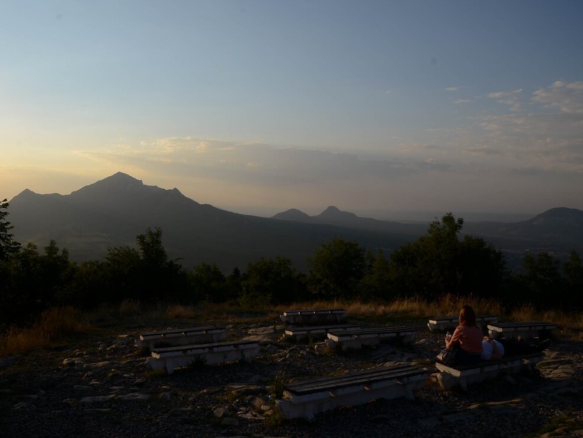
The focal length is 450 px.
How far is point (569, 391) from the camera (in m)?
6.87
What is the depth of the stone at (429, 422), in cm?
595.7
